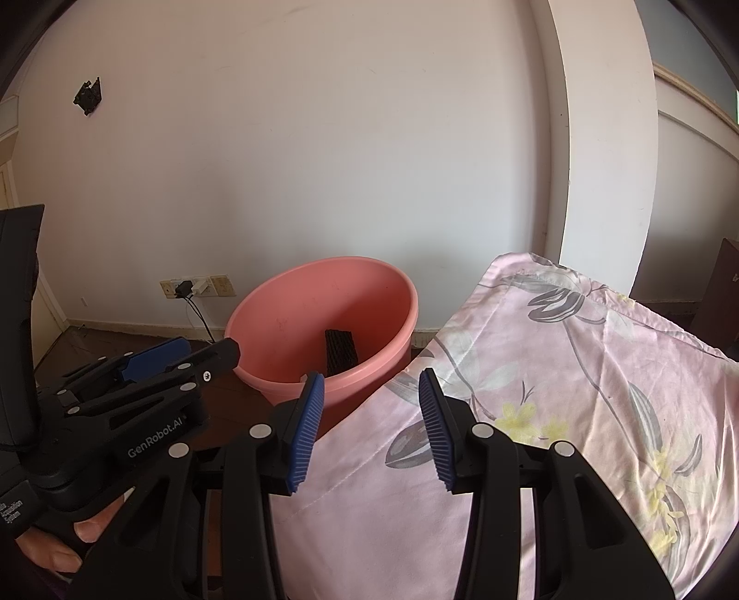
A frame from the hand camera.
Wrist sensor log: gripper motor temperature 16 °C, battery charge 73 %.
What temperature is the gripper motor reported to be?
The gripper motor is reported to be at 16 °C.
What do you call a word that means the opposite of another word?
A word that means the opposite of another is called an antonym.
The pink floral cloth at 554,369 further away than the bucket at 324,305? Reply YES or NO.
NO.
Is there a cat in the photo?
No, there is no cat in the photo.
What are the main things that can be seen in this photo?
In view are a pink tub with a dark item inside, a floral fabric, wall sockets with a plug, a pale wall, black grippers and part of a person's hand.
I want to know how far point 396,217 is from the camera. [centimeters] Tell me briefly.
Measured from the camera, point 396,217 is 68.3 cm away.
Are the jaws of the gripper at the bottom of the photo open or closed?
The gripper's jaws are open.
